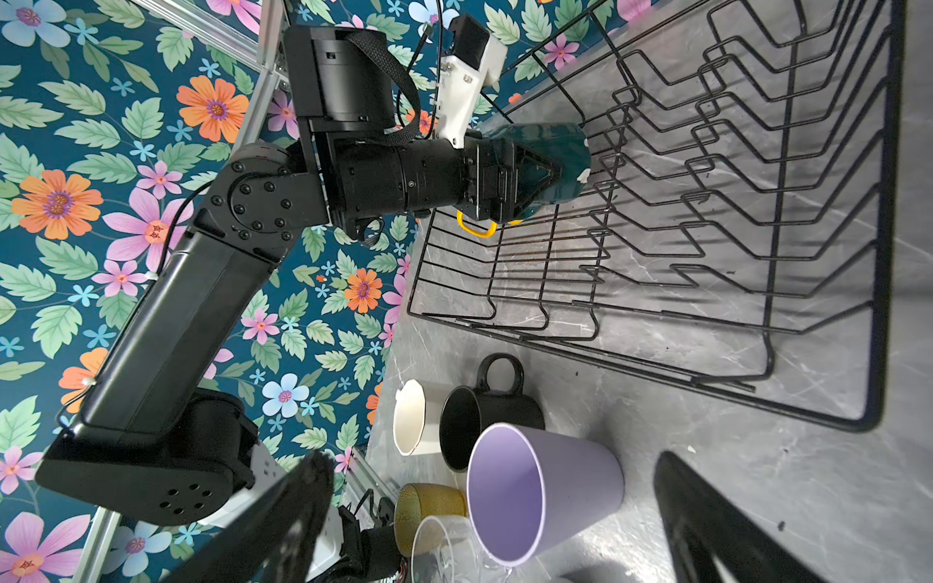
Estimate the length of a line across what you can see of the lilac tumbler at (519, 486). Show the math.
Real size ≈ 12.7 cm
Edge pixels: (470, 514), (598, 444)
Size in pixels = √((598 − 470)² + (514 − 444)²) = 146 px
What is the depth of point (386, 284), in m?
0.867
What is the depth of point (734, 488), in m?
0.243
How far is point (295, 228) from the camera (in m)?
0.236
